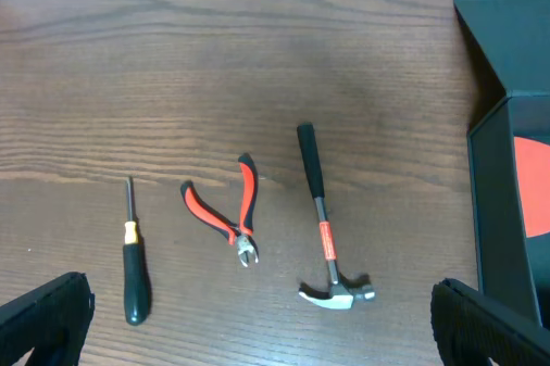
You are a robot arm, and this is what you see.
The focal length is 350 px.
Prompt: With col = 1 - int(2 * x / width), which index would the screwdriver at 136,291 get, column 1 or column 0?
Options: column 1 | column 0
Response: column 1

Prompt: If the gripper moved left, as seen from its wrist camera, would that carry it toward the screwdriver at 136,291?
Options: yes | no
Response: yes

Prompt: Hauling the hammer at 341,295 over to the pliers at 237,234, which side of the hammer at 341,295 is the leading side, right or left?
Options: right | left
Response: left

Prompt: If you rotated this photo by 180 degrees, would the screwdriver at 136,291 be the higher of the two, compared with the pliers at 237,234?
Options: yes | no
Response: yes

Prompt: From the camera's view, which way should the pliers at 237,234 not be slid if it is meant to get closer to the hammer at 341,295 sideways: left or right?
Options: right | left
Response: left

